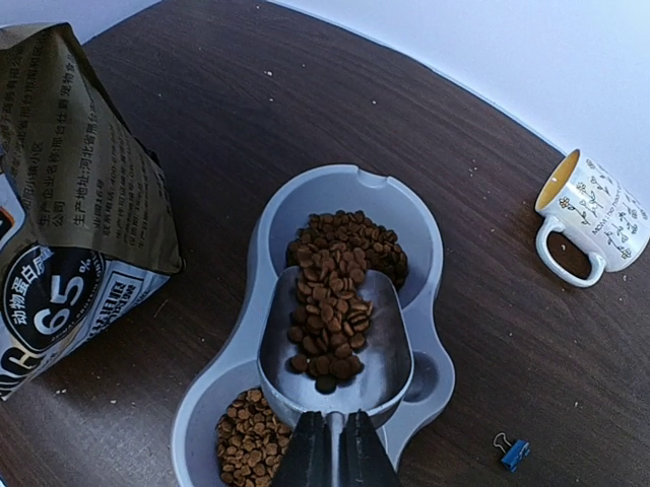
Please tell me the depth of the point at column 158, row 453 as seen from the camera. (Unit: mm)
202 millimetres
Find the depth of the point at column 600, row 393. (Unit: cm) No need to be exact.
25 centimetres
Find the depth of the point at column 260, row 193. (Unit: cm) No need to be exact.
31 centimetres
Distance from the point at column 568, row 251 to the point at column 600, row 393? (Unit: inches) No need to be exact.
6 inches
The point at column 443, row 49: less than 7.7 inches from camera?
No
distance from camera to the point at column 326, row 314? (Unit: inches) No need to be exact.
6 inches
